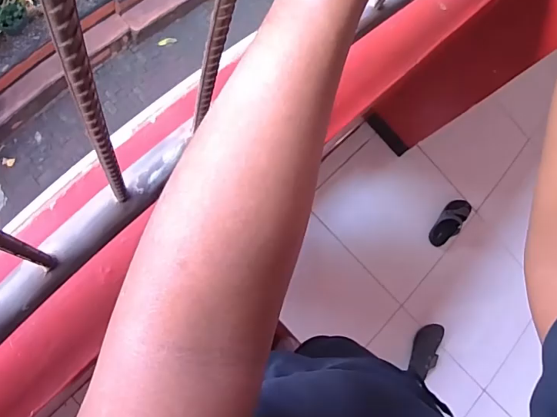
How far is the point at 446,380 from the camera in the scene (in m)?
1.806

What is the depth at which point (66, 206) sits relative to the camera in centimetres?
51.4

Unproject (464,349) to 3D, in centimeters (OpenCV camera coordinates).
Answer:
(77.9, 61.7, 185.4)

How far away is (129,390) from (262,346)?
2.94 inches

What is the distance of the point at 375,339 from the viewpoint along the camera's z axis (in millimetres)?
1784

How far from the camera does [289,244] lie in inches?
9.65

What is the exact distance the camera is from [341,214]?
196.6cm

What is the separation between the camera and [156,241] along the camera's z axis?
22.5 centimetres

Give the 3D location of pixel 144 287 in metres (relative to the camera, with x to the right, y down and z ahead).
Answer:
(-0.065, 0.038, 0.220)

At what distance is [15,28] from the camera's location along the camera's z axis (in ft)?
15.835

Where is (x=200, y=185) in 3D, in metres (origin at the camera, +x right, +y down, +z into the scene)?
(-0.038, -0.011, 0.227)

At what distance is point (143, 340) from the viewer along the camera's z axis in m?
0.211

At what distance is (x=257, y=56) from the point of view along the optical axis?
0.815 ft
